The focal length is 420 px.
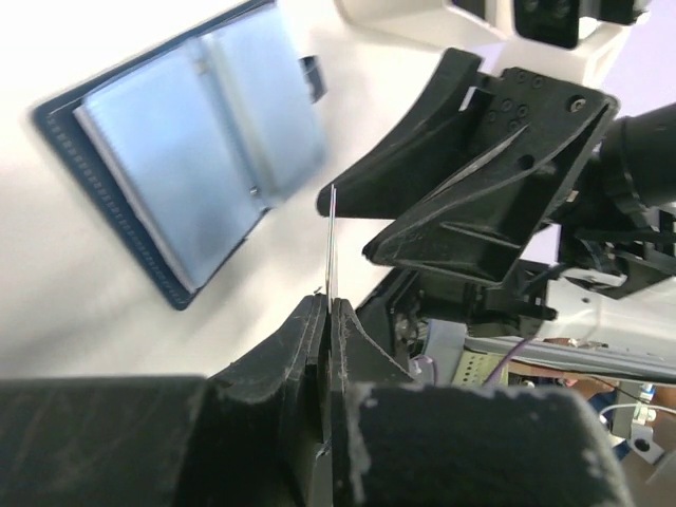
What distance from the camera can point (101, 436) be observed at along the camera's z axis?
3.0 centimetres

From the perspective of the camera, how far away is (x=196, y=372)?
21.8 cm

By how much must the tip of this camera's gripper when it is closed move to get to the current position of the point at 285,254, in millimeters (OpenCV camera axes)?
(-31, -18, 128)

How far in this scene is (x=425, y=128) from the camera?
0.715 ft

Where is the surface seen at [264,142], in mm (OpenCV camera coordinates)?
(-41, -62, 224)

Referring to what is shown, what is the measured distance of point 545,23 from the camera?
20.5 cm

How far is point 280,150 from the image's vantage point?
0.771 ft

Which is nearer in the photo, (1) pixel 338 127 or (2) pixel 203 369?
(2) pixel 203 369

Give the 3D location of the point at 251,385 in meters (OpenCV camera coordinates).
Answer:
(-0.015, 0.022, 0.071)

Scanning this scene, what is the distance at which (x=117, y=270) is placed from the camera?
175mm

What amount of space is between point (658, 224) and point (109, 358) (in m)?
0.314

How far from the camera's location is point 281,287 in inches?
10.92

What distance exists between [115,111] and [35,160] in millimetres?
34

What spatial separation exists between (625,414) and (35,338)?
93.4cm

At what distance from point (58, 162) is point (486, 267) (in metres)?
0.195

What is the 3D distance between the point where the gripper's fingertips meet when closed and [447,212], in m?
0.073

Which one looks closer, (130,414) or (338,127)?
(130,414)

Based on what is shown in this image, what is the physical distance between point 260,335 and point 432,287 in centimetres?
28.0

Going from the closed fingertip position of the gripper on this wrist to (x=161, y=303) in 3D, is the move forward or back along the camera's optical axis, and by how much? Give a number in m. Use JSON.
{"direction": "forward", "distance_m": 0.045}

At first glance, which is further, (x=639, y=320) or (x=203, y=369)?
(x=639, y=320)

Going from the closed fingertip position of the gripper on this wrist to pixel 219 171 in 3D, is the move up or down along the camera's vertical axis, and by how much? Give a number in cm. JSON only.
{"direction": "up", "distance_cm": 6.0}

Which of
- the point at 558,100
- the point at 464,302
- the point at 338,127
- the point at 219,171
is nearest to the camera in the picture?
the point at 558,100

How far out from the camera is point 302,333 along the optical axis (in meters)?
0.103

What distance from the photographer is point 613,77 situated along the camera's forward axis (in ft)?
1.967

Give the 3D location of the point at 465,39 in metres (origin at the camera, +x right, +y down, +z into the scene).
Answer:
(0.143, -0.245, 0.461)

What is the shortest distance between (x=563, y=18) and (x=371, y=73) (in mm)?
188

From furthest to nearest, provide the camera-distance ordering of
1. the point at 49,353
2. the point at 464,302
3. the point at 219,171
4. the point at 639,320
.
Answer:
the point at 464,302 > the point at 639,320 > the point at 219,171 > the point at 49,353
